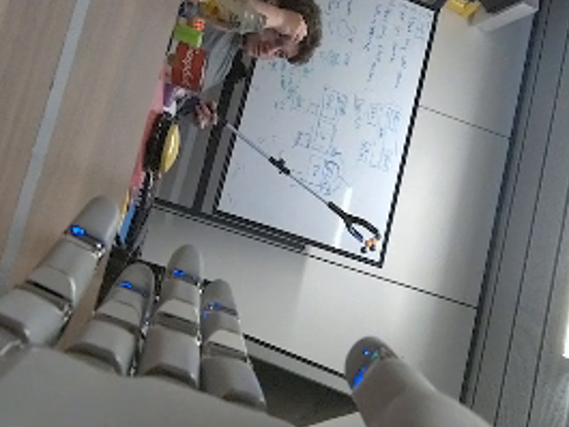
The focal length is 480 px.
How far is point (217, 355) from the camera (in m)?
0.14
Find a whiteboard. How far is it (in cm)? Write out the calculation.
Location: (327, 114)
Endpoints: (250, 87), (409, 130)
Size in the image = √((409 − 250)² + (130 − 87)²) = 165 px
Real size ≈ 76.0 cm
Depth = focal length × real size ÷ size in the image = 480 × 76.0 ÷ 165 = 221.1 cm
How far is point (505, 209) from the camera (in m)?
2.47
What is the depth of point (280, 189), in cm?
210.5
